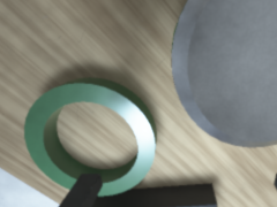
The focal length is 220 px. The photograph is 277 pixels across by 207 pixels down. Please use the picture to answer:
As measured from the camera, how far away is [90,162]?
22.8cm

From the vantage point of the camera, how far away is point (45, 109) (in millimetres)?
191

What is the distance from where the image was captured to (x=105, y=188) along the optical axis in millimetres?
206

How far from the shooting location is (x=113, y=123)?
213 mm

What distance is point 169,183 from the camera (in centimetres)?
22.3

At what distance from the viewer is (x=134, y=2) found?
0.600 feet

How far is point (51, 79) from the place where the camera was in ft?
0.69
